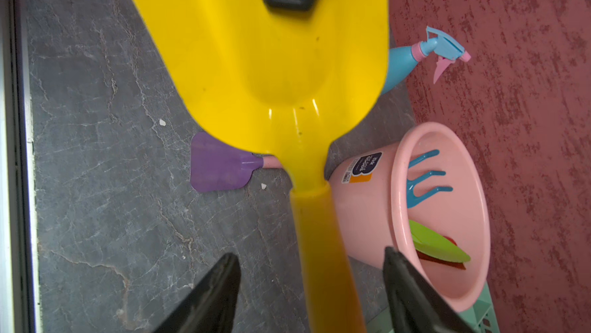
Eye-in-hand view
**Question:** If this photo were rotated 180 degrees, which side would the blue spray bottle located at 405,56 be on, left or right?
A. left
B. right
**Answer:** A

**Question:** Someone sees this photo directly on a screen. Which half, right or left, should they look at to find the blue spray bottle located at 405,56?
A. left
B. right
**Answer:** B

